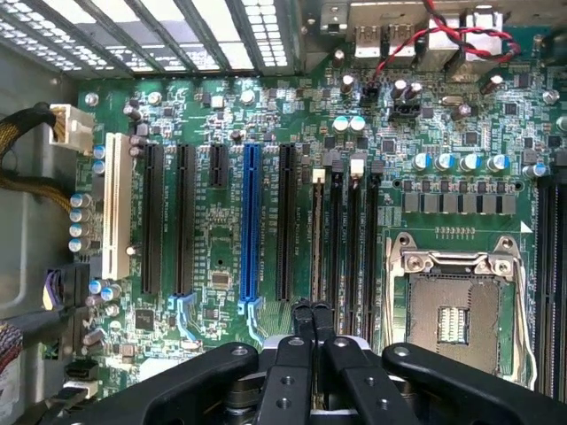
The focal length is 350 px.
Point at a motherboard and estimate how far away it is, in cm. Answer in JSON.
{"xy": [378, 199], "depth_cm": 20.1}
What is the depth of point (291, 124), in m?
0.207
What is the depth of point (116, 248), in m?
0.202
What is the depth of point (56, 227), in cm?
21.1
